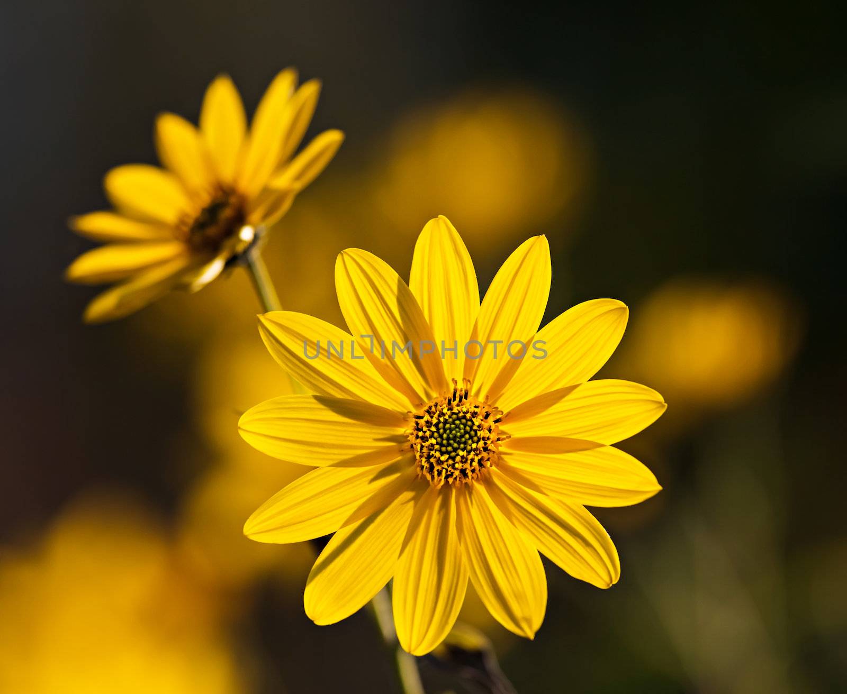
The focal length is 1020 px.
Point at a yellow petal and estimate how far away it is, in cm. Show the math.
Position in the image: (327, 500)
Edge pixels: (244, 531), (413, 469)
Size in pixels = sqrt((413 - 244)^2 + (531 - 469)^2) = 180 px
True size ≈ 2.8 cm
Distance = focal length * true size / size in pixels = 1020 * 2.8 / 180 = 15.9 cm
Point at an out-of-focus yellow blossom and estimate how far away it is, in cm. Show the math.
Position in the image: (201, 195)
Edge pixels: (87, 310), (317, 91)
Size in pixels = sqrt((317 - 87)^2 + (310 - 91)^2) = 318 px
True size ≈ 6.3 cm
Distance = focal length * true size / size in pixels = 1020 * 6.3 / 318 = 20.2 cm
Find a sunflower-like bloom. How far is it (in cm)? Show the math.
Position in the image: (449, 440)
Edge pixels: (330, 623), (547, 247)
Size in pixels = sqrt((547 - 330)^2 + (623 - 247)^2) = 434 px
True size ≈ 6.8 cm
Distance = focal length * true size / size in pixels = 1020 * 6.8 / 434 = 16.0 cm
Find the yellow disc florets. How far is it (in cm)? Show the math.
Position in the image: (455, 438)
Edge pixels: (429, 480), (478, 401)
Size in pixels = sqrt((478 - 429)^2 + (480 - 401)^2) = 93 px
True size ≈ 1.6 cm
Distance = focal length * true size / size in pixels = 1020 * 1.6 / 93 = 17.5 cm
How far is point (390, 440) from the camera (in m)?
0.17
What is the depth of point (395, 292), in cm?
16.0
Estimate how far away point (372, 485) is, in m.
0.16
